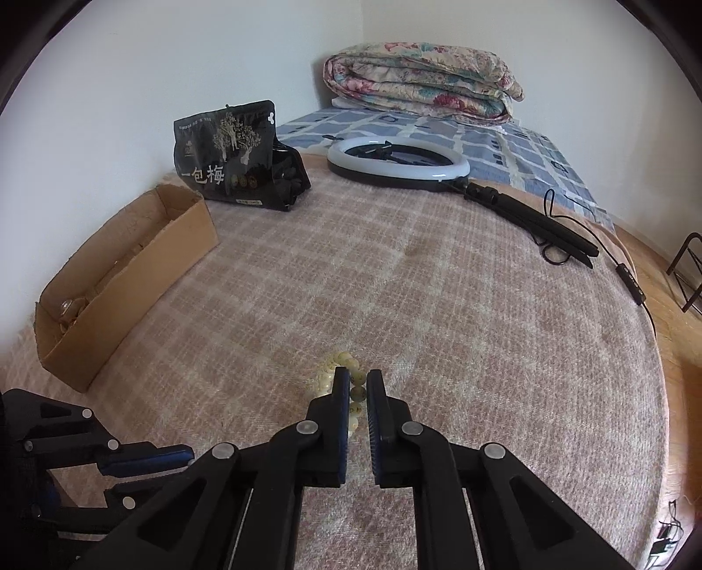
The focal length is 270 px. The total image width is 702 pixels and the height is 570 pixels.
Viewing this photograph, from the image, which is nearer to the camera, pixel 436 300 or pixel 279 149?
pixel 436 300

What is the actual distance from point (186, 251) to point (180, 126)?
248 mm

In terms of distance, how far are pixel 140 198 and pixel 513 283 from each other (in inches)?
19.24

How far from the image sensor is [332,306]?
0.728ft

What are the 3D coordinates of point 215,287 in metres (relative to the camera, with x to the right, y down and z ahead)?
(-0.135, -0.017, 0.240)

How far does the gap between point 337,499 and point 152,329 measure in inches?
8.72

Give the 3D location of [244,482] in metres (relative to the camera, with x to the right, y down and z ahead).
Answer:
(-0.032, 0.052, 0.062)

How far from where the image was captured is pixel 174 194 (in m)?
0.279

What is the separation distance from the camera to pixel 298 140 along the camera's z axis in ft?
1.859

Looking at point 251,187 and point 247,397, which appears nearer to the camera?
point 247,397

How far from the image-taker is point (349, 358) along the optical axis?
0.506ft

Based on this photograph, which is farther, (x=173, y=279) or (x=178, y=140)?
(x=178, y=140)

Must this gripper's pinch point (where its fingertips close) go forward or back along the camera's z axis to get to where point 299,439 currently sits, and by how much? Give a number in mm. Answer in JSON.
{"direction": "back", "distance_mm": 57}

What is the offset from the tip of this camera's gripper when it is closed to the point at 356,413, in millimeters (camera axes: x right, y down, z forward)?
(1, 19, 1)

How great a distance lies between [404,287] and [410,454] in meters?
0.176

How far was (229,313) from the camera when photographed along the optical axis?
0.720 feet

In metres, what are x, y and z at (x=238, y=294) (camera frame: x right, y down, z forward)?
(-0.105, -0.009, 0.233)

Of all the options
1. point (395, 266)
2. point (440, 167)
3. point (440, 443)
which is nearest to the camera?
point (440, 443)

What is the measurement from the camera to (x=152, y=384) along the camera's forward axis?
17.3 cm

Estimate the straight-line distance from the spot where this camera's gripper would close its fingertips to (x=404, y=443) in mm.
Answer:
58

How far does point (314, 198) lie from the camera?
0.338 meters

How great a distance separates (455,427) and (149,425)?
0.227m

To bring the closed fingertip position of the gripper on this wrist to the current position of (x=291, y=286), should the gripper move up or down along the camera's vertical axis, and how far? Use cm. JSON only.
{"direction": "up", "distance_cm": 5.2}

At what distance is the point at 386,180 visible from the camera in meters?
0.347

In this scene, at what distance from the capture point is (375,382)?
10.7 cm

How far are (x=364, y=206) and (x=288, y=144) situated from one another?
388 millimetres

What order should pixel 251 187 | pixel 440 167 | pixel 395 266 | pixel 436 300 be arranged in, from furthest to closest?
1. pixel 440 167
2. pixel 251 187
3. pixel 395 266
4. pixel 436 300
